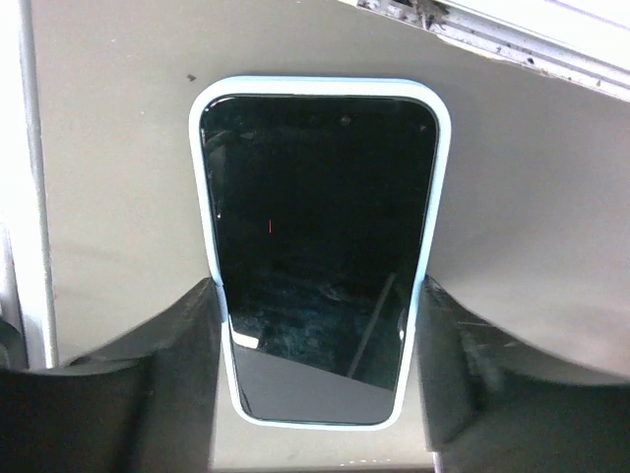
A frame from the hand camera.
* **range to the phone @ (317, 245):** 13.0 centimetres
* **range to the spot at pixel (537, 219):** 13.5 centimetres
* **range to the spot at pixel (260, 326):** 14.7 centimetres
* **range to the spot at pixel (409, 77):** 11.3 centimetres
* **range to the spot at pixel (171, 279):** 15.2 centimetres
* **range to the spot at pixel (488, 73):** 11.2 centimetres
